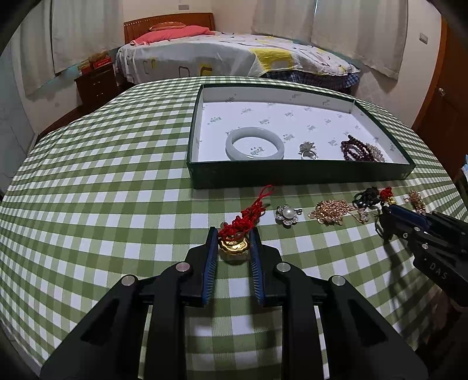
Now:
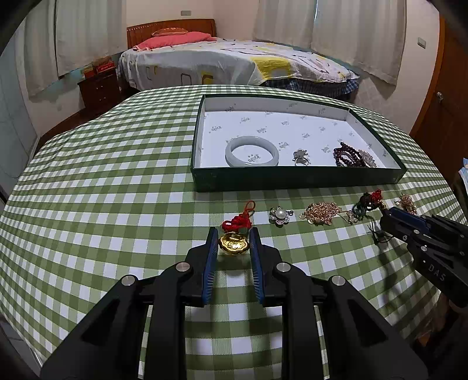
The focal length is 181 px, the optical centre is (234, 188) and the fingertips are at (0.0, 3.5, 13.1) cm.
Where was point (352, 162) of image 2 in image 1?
[360, 157]
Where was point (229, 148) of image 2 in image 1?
[230, 140]
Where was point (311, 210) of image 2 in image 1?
[321, 208]
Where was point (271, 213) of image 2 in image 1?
[278, 212]
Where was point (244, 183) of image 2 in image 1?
[247, 178]
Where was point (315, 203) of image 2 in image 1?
[325, 201]
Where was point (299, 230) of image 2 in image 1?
[308, 230]
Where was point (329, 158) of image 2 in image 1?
[337, 152]
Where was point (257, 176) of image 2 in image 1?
[261, 171]
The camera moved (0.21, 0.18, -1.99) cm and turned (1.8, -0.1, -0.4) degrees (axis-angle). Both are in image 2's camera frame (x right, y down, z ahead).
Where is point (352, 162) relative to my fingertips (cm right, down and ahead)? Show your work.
Same point in image 1: (360, 157)
Lens distortion: too large to triangulate
Estimated depth ≈ 24.0 cm
Right of the camera ≈ 18.7 cm
Down from the camera ≈ -4.1 cm
From the fingertips = (right, down, depth) - fingertips = (18.7, -4.1, 24.0) - (0.0, 3.5, 13.1) = (18.7, -7.6, 10.9) cm
Between the fingers? no
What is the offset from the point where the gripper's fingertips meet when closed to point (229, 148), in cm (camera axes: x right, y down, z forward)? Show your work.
Same point in image 1: (230, 140)
Lens distortion: small
Corrected for the turn = (230, 140) rotated by (-1.8, 0.1, 0.4) degrees = (231, 146)
Shift in x = 231 - 229 = 2 px, too small to triangulate
Estimated depth ≈ 22.7 cm
Right of the camera = (x - centre x) × depth / focal length = (229 - 234) × 22.7 / 181 = -0.6 cm
Down from the camera = (y - centre y) × depth / focal length = (148 - 188) × 22.7 / 181 = -5.0 cm
From the fingertips = (right, down, depth) - fingertips = (-0.6, -5.0, 22.7) - (0.0, 3.5, 13.1) = (-0.6, -8.5, 9.6) cm
Between the fingers? no
